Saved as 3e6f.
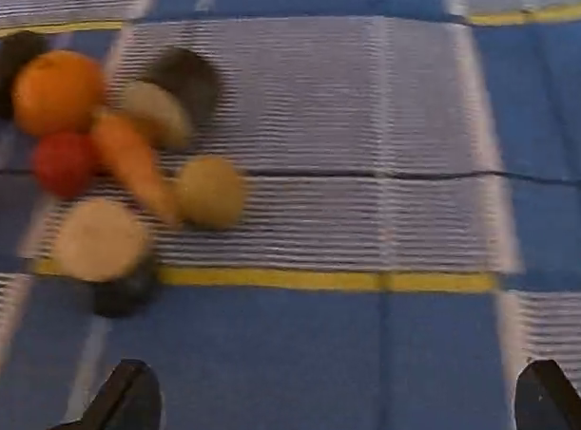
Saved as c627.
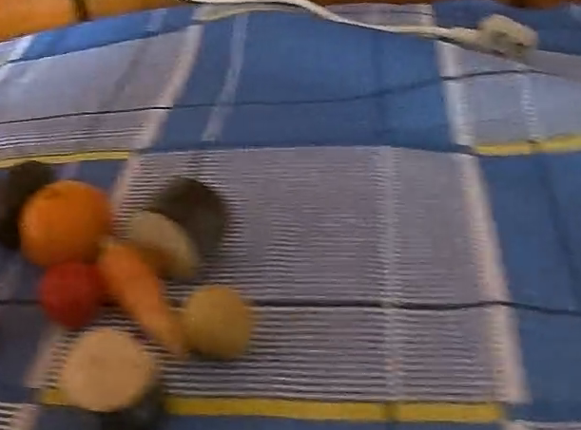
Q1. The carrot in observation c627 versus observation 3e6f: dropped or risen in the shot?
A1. dropped

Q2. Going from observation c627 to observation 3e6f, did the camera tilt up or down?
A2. down

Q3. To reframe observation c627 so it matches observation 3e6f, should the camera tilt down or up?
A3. down

